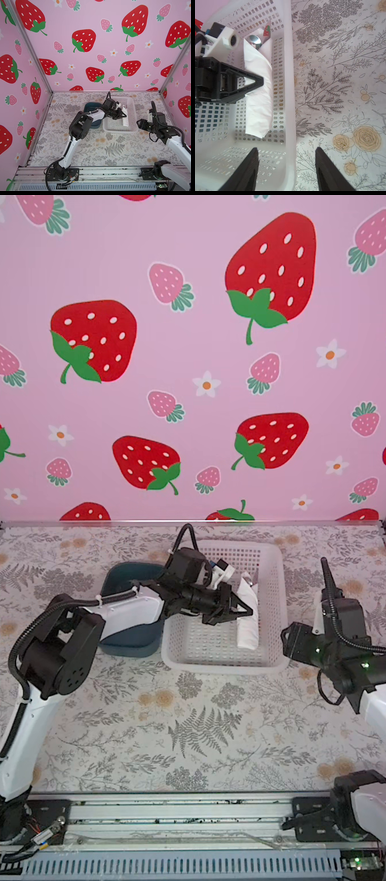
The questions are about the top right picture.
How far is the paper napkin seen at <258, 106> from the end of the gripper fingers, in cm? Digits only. 11.7
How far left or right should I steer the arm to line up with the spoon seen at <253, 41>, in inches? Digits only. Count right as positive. -2.5
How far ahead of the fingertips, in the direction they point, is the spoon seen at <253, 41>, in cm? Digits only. 17.8
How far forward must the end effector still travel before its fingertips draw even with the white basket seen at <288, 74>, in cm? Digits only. 8.7
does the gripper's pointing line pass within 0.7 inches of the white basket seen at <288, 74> no
